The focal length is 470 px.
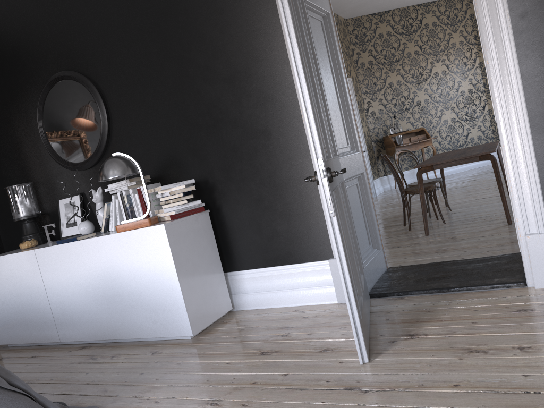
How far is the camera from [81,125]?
4.37 meters

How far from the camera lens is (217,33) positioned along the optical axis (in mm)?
3589

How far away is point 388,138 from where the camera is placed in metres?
10.2

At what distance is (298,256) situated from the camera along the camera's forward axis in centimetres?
364

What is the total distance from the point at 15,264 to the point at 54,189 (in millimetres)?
893

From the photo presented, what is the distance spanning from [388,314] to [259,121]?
1.68 m

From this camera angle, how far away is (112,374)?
314 cm

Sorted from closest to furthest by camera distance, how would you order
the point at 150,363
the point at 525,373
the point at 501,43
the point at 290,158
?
1. the point at 525,373
2. the point at 501,43
3. the point at 150,363
4. the point at 290,158

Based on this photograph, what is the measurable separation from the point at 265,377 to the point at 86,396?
3.85 ft

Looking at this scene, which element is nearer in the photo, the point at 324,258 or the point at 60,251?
the point at 324,258

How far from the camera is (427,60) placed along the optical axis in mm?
10680

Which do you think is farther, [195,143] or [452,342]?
[195,143]

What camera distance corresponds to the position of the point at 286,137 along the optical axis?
350cm

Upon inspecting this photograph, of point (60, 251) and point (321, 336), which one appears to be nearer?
point (321, 336)

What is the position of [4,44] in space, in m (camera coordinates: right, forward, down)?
(-2.65, 4.66, -1.67)

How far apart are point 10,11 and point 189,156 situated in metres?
2.42

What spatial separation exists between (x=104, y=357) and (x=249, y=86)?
7.60 feet

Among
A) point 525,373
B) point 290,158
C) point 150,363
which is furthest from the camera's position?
point 290,158

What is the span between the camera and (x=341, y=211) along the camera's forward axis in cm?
279

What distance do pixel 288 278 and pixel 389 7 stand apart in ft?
28.4

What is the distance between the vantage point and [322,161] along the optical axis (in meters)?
2.32

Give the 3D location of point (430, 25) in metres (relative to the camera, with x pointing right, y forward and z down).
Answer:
(3.58, 10.64, -4.25)

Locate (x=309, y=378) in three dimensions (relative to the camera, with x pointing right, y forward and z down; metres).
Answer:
(0.19, 2.42, 0.85)
